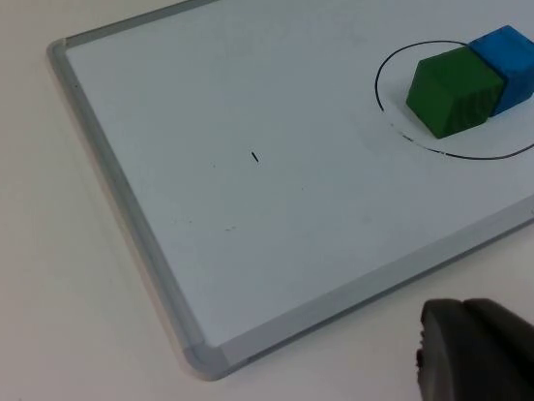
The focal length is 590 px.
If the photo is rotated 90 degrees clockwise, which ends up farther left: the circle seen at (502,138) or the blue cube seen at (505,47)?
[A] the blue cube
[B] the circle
B
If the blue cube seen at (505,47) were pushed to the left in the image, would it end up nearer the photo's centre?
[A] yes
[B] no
A
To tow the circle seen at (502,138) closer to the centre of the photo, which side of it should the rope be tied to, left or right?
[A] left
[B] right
A
